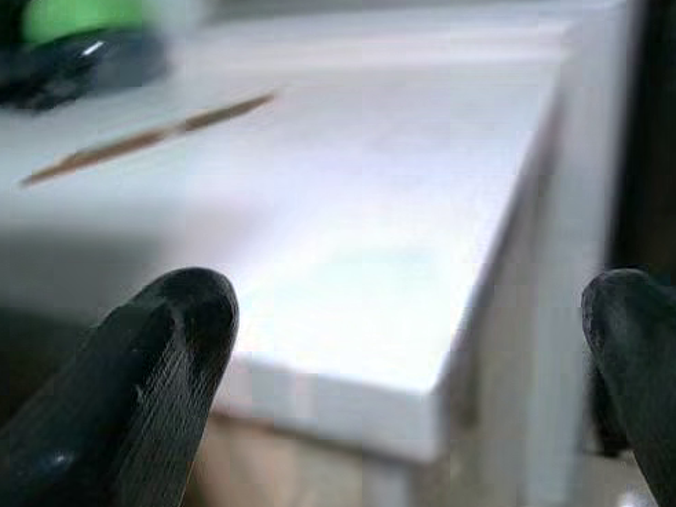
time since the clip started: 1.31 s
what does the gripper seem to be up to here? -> moving near a tabletop, task unclear
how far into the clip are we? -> we're 1.31 seconds into the clip.
Depth reading at pixel x=423, y=427? -> Looks like 21.0 cm.
does pixel x=625, y=340 sit closer to the lens than pixel x=344, y=418 does -> yes
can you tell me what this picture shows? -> it's a blurry view past two black gripper fingers of a white surface with a thin brown stick on it and something dark and green in the top left corner.
Length of the straight line joining pixel x=53, y=405 and pixel x=625, y=340? -> My estimate is 8.1 cm.
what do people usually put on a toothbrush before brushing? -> toothpaste
Can you tell how far the thin brown stick at x=149, y=139 is from the camera? -> 50.7 cm.
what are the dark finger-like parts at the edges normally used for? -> they're normally used for gripping and holding things.
